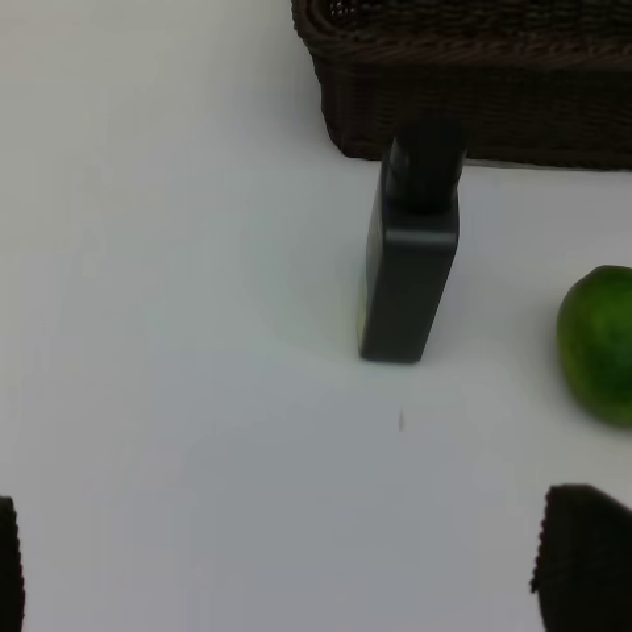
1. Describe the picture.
A dark rectangular bottle-like object stands on a white surface near a dark woven basket and a round green object, with dark gripper tips at the lower edges.
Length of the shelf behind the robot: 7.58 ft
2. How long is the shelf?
The shelf is 7.58 ft long.
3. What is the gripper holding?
Nothing
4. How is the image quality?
The image is a little soft, and the dark objects show little detail.
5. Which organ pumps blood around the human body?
The heart
6. Tell me the gap between the fingertips and the spot at 411,263. No need to be exact. Don't use digits.
twenty-five centimetres
